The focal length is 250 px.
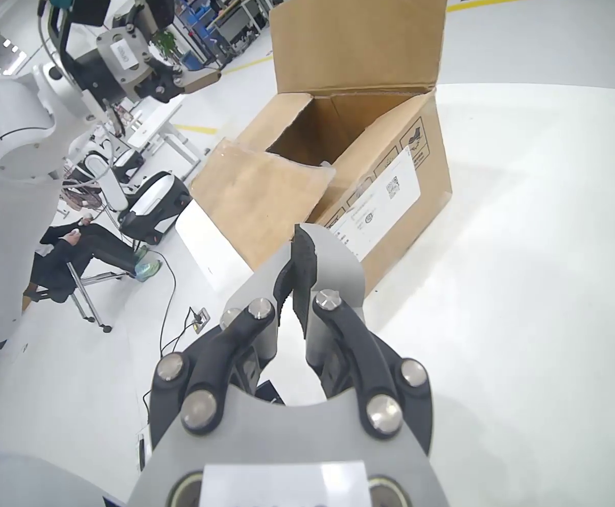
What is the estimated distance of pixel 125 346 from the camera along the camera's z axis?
1.660 meters

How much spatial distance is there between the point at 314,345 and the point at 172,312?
5.776 ft

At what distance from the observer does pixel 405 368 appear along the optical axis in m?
0.071

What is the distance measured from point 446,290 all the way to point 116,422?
6.323ft

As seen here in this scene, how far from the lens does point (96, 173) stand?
5.342 ft

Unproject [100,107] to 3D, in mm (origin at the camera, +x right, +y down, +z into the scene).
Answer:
(-233, -164, 248)

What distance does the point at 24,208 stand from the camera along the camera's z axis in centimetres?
27.7

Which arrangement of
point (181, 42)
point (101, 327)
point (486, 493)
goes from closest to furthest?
point (486, 493) < point (101, 327) < point (181, 42)

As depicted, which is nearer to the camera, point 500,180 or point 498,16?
point 500,180

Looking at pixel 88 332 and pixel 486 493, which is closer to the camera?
pixel 486 493

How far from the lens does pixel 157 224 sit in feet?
6.704

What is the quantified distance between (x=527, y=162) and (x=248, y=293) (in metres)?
0.389

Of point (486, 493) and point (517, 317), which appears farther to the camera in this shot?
point (517, 317)

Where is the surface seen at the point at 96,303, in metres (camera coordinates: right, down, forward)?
(-2.055, 0.487, 2.234)

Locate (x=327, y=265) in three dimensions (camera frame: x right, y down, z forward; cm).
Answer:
(0.7, 0.5, 9.9)

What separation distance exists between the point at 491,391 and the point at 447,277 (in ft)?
0.398

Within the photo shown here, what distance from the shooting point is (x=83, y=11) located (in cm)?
17.0

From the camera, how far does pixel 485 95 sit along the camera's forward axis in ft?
1.239

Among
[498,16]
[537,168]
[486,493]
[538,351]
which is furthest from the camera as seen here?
[498,16]

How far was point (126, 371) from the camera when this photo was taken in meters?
1.528

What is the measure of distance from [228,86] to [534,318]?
4.575 meters

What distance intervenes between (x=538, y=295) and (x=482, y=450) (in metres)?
0.154

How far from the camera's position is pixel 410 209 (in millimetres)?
289
